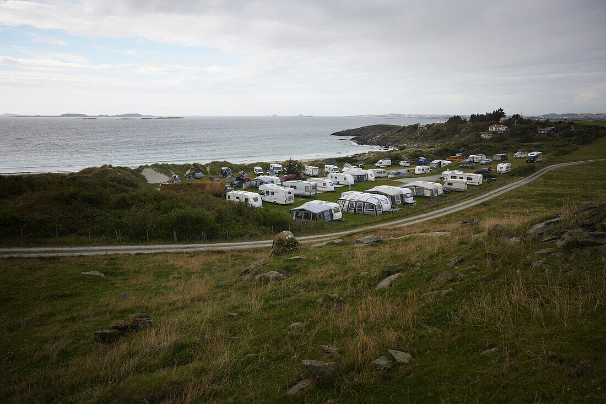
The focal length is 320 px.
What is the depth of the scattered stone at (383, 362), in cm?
494.9
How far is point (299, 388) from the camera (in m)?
4.730
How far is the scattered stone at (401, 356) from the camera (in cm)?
503.1
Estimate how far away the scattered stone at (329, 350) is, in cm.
556.6
